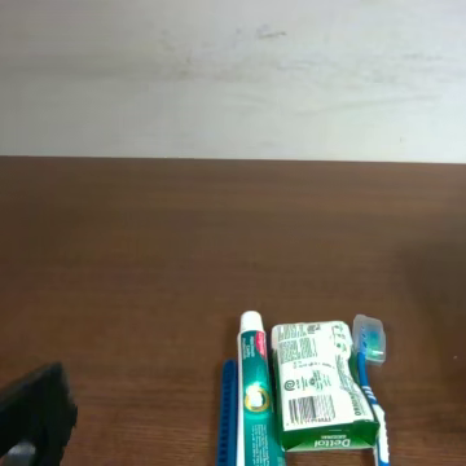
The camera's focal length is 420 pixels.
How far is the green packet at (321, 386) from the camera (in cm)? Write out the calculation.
Real size ≈ 4.9 cm
Opposite edges: (276, 389), (356, 384)
Size in the image = √((356 - 276)² + (389 - 384)²) = 80 px
Depth = focal length · real size / size in the image = 420 · 4.9 / 80 = 25.7 cm
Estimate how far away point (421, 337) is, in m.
0.331
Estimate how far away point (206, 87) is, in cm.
57.1
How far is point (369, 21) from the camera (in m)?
0.520
